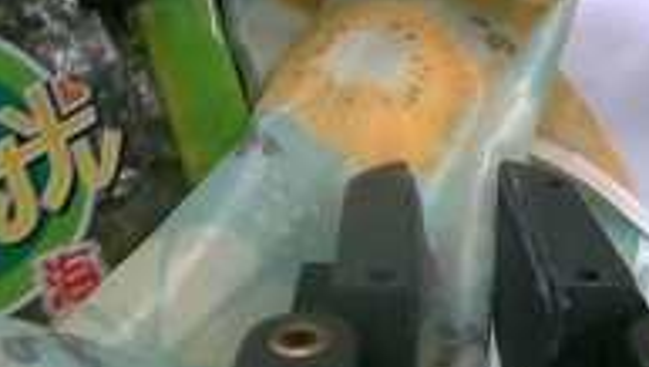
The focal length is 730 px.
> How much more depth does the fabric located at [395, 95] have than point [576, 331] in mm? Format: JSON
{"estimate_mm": 60}
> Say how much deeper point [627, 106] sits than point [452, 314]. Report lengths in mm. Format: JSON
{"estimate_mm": 159}
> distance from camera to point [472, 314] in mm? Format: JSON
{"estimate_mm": 93}
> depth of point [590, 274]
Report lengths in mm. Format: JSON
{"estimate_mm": 76}
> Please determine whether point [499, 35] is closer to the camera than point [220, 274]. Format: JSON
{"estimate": false}
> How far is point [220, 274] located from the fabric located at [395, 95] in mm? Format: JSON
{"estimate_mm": 49}
